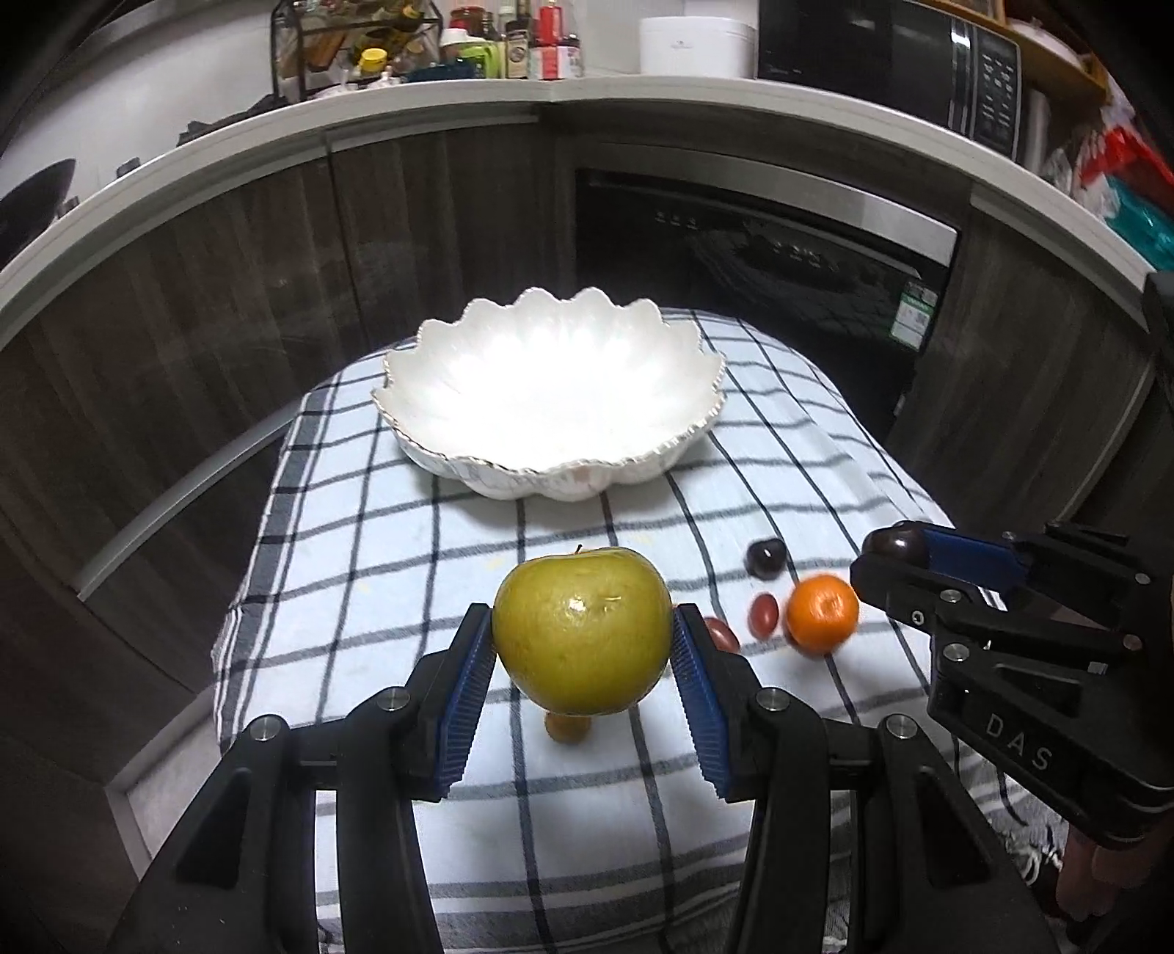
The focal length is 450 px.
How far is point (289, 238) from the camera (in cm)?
39.2
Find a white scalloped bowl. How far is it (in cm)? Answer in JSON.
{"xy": [544, 395], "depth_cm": 41.9}
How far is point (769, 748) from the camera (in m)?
0.064
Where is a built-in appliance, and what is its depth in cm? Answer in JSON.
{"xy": [837, 269], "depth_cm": 45.7}
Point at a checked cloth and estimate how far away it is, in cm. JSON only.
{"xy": [596, 842], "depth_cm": 17.0}
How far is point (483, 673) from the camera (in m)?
0.099
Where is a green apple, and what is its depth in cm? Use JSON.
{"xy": [580, 624], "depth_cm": 9.8}
